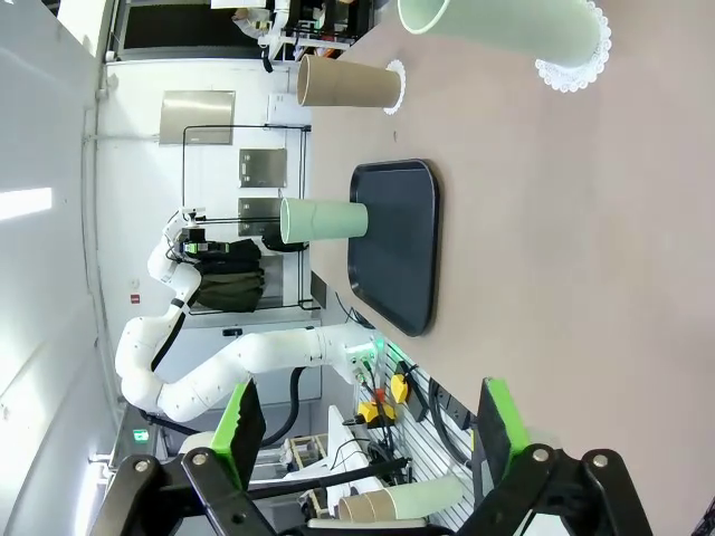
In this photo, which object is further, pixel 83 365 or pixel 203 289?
pixel 203 289

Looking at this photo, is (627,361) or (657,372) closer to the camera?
(657,372)

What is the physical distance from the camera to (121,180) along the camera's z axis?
3.756 meters

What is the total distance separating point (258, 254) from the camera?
423.7 cm

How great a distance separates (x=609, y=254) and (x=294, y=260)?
4.443m

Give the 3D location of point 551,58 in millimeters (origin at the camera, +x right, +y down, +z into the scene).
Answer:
(161, -189, 276)

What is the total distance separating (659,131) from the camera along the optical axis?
22.5 centimetres

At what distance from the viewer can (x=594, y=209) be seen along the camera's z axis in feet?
0.979

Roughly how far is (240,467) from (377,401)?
976 millimetres

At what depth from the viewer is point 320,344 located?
1.086 metres

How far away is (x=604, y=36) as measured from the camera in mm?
250

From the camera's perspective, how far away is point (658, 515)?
0.722 ft

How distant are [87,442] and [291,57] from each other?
13.603 feet

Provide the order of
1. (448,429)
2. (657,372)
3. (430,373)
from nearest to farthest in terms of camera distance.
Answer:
(657,372)
(430,373)
(448,429)

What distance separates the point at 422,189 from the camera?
0.571 meters

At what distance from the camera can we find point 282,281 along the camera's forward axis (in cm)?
462.8

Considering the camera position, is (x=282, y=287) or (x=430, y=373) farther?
(x=282, y=287)

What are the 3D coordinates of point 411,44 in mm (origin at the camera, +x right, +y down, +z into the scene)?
(83, -380, 562)

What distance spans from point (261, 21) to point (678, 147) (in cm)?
383.8

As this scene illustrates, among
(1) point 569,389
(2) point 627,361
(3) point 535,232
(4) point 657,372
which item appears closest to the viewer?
(4) point 657,372

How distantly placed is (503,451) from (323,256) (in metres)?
1.005

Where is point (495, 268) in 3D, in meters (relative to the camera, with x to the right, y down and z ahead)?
(0.152, -0.016, 0.433)

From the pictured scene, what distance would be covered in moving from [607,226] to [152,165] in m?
4.469
